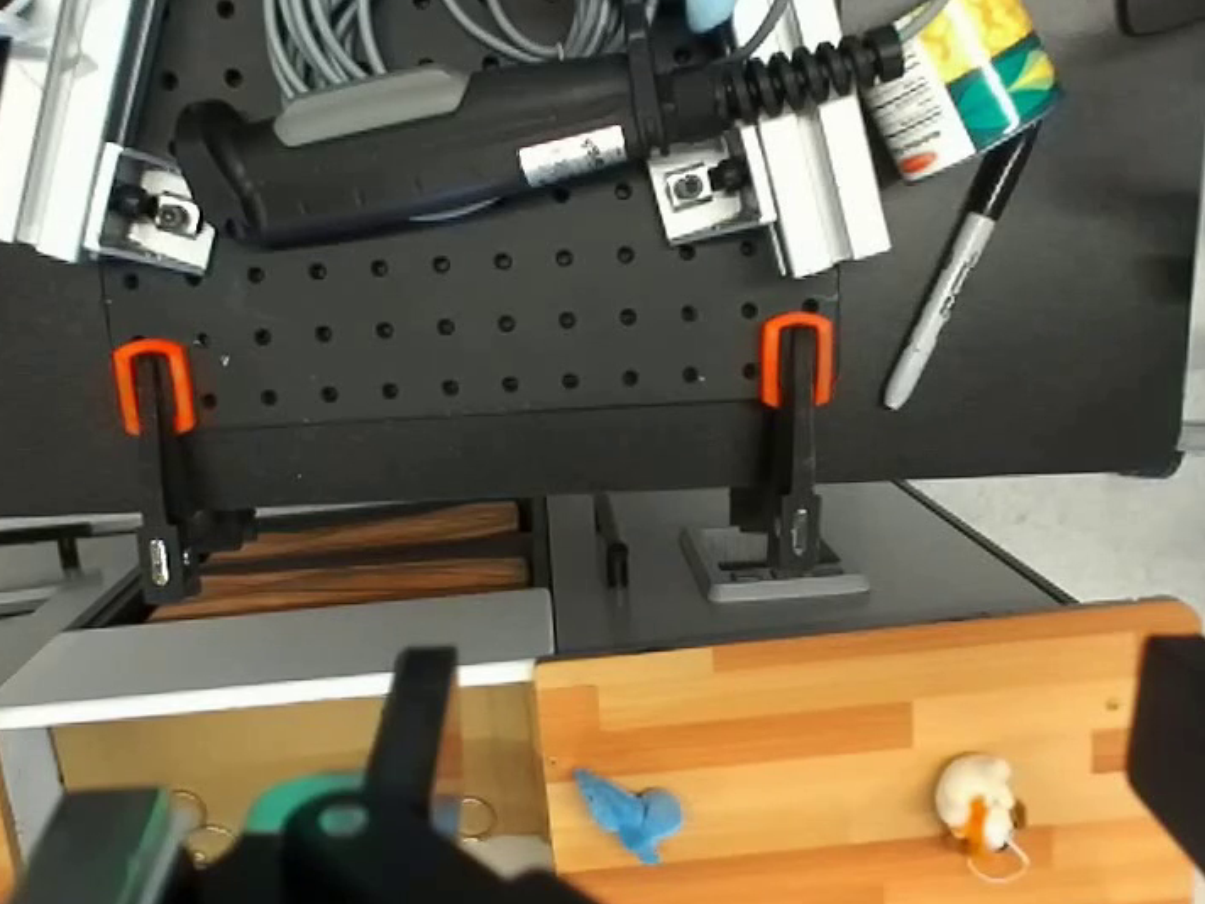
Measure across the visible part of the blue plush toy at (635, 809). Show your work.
Actual size ≈ 5.8 cm
Endpoints: (593, 774), (668, 837)
Size in pixels = sqrt((668 - 593)^2 + (837 - 774)^2) = 98 px
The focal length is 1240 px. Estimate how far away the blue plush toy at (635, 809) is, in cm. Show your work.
Depth = focal length * actual size / size in pixels = 1240 * 5.8 / 98 = 73.4 cm
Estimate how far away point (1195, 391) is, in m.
1.320
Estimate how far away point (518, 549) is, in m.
1.114
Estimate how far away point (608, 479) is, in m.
0.578
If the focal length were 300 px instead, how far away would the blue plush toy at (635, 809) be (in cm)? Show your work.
Depth = focal length * actual size / size in pixels = 300 * 5.8 / 98 = 17.8 cm
